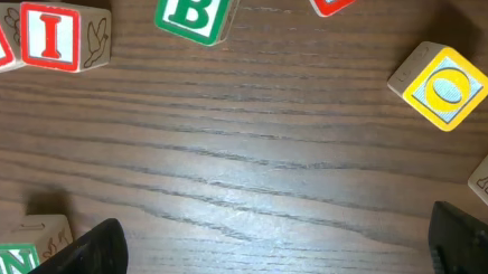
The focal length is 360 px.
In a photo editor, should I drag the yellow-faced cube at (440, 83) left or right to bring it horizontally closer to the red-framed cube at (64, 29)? left
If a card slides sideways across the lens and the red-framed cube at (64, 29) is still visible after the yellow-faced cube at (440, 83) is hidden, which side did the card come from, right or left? right
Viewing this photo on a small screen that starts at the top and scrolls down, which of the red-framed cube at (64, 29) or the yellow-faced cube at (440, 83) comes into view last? the yellow-faced cube
